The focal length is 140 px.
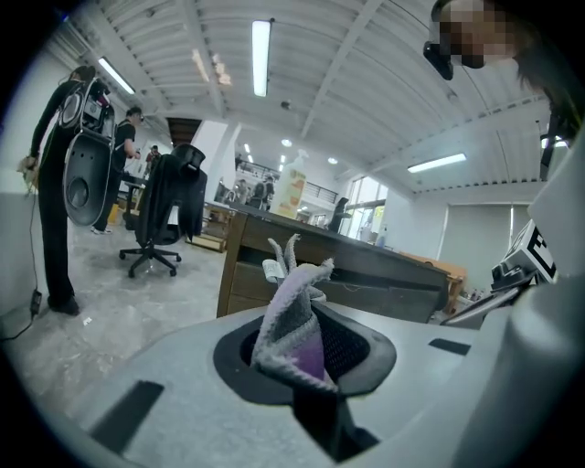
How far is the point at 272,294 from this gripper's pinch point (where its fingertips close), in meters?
0.16

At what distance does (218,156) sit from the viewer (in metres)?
2.44

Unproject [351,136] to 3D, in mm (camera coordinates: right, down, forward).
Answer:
(1084, -2042, 2460)

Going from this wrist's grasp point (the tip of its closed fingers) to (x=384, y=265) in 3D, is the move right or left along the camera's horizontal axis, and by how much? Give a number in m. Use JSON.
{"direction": "right", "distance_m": 0.195}

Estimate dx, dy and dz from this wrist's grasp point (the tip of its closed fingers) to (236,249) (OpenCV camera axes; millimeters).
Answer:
(-115, -26, 110)

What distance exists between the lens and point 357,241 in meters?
0.27

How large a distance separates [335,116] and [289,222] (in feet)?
9.50

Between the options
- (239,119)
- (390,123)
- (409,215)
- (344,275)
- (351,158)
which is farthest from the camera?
(409,215)

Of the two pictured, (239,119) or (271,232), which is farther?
(239,119)

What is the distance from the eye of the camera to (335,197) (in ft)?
14.56

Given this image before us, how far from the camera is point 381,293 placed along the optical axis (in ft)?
1.03

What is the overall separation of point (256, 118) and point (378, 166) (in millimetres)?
3076

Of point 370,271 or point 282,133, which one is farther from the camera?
point 282,133

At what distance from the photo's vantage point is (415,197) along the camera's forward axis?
360.5cm

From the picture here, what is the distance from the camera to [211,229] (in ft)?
8.20

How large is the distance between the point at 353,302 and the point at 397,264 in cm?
15.1

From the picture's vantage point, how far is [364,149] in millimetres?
2714

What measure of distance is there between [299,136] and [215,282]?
3.24m

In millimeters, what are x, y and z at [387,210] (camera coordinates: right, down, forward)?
(3269, -864, 4659)

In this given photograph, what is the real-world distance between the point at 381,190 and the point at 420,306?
208.38 inches

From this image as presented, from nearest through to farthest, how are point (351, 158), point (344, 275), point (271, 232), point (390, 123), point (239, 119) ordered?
point (271, 232) → point (344, 275) → point (390, 123) → point (239, 119) → point (351, 158)

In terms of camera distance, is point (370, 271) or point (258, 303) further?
point (370, 271)

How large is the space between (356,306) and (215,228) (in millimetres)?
2891

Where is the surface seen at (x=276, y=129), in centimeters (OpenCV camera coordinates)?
(-51.9, -233.5, 264.0)

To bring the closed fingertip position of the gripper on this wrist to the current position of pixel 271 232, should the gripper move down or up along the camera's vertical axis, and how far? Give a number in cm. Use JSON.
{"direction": "up", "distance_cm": 5.5}

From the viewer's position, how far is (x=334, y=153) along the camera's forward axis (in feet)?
9.91

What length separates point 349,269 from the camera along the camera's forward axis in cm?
27.7
